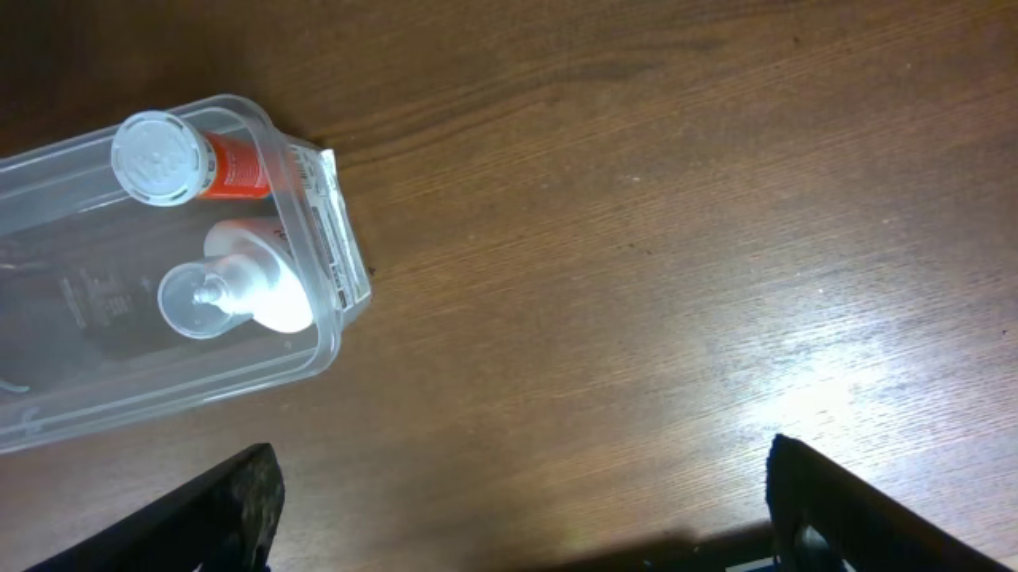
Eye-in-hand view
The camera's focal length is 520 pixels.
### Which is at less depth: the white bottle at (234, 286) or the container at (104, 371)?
The white bottle.

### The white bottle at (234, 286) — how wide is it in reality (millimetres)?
55 mm.

